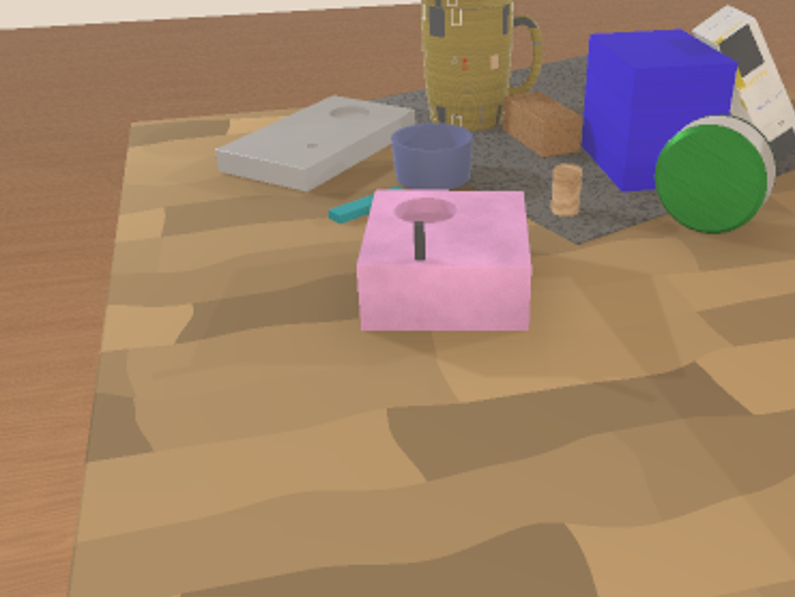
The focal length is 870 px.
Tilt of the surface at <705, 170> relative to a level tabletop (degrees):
90°
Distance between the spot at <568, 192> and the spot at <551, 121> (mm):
134 mm
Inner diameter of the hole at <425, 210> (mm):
44 mm
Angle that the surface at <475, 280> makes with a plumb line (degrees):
0°
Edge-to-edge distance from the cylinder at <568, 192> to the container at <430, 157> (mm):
87 mm
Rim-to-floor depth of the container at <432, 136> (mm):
34 mm
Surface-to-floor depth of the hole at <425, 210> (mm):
12 mm
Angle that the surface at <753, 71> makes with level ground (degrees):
90°
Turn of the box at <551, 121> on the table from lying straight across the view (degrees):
70°
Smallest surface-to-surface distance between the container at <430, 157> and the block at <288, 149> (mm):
43 mm
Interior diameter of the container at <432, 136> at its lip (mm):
65 mm
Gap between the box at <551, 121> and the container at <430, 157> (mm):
74 mm
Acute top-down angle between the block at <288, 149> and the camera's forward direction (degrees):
34°
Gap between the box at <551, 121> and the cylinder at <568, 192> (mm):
108 mm
